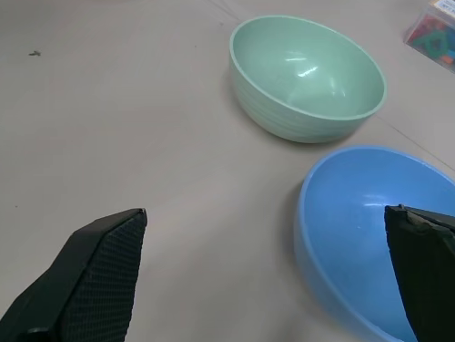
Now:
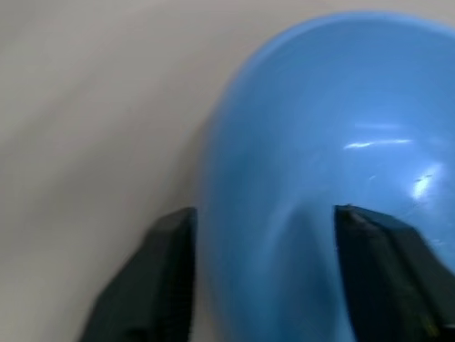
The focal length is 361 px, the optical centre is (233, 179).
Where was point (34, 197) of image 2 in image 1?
[220, 179]
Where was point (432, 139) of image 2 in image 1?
[425, 187]
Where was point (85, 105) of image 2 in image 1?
[245, 145]
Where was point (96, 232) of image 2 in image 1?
[245, 198]
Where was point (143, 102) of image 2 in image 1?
[271, 147]
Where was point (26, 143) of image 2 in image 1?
[219, 157]
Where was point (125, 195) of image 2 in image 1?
[258, 186]
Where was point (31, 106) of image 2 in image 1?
[222, 141]
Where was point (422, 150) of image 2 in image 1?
[418, 192]
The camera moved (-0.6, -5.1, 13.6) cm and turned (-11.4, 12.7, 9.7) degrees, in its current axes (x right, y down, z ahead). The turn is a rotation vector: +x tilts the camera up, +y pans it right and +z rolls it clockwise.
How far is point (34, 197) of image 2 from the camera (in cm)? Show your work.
Same point in image 1: (220, 179)
Lens distortion: small
Without the rotation = (220, 179) rotated by (11.4, -12.7, -9.7) degrees = (131, 114)
Shift in x = 131 - 34 = 97 px
Pixels from centre = 131 - 233 = -102 px
Depth = (focal length * move right - pixels from centre * move ahead) / shift = (361 * (-0.6) - (-102) * 13.6) / 97 = (-216.6 - (-1387.2)) / 97 = 1170.6 / 97 = 12.1 cm
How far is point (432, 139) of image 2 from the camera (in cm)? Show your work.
Same point in image 1: (425, 187)
Lens distortion: small
Without the rotation = (425, 187) rotated by (11.4, -12.7, -9.7) degrees = (328, 93)
Shift in x = 328 - 432 = -104 px
Pixels from centre = 328 - 233 = 95 px
Depth = (focal length * move right - pixels from centre * move ahead) / shift = (361 * (-0.6) - 95 * 13.6) / (-104) = (-216.6 - 1292) / (-104) = -1508.6 / (-104) = 14.5 cm
